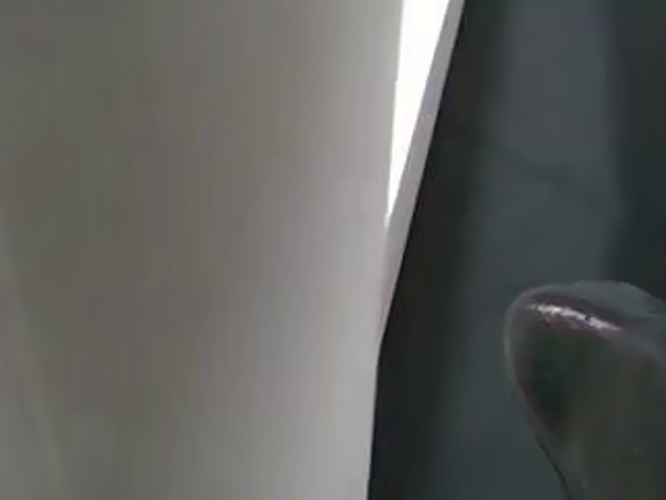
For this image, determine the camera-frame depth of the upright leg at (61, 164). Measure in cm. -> Approximately 5.2 centimetres.
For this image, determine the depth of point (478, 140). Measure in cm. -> Approximately 35.1 centimetres.
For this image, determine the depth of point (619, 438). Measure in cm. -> Approximately 8.1 centimetres.
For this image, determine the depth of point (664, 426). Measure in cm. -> Approximately 7.6 centimetres.
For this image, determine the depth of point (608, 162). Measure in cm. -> Approximately 34.3 centimetres.
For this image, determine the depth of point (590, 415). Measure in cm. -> Approximately 8.6 centimetres.
